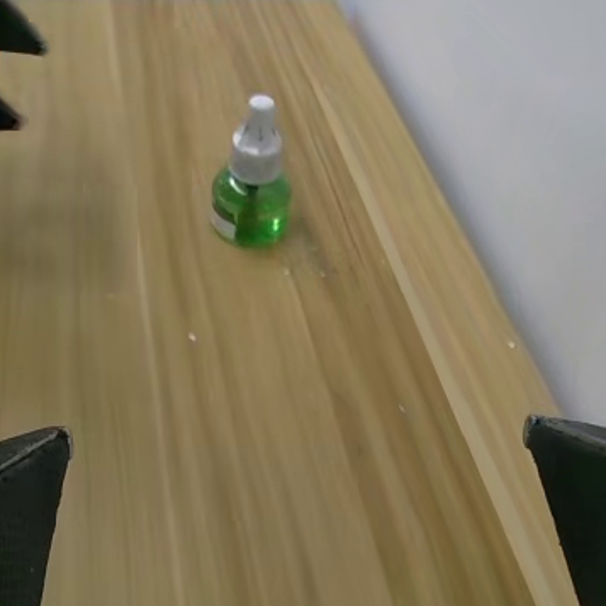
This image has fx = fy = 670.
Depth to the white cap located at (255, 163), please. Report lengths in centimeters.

It's about 36.3 cm away.

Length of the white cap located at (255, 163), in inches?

close to 1.8 in

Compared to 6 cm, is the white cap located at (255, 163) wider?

Nope

